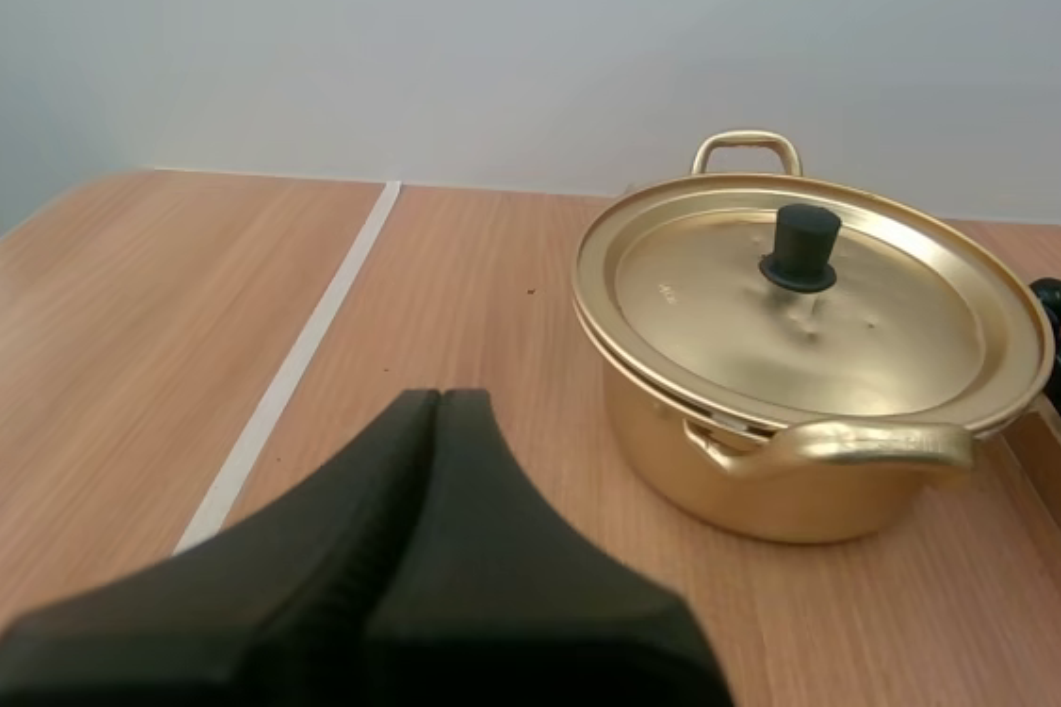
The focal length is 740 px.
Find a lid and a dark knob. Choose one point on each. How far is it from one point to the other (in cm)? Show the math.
Lid: at (845, 302), depth: about 26.4 cm
Dark knob: at (807, 230), depth: about 26.0 cm
Gap in the image plane: about 3.0 cm
Depth gap = 26.4 - 26.0 = 0.4 cm
Total distance = sqrt(gap in the image plane^2 + depth gap^2) = sqrt(3.0^2 + 0.4^2) = 3.0 cm
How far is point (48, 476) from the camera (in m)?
0.285
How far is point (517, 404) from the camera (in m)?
0.326
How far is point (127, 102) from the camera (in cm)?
49.9
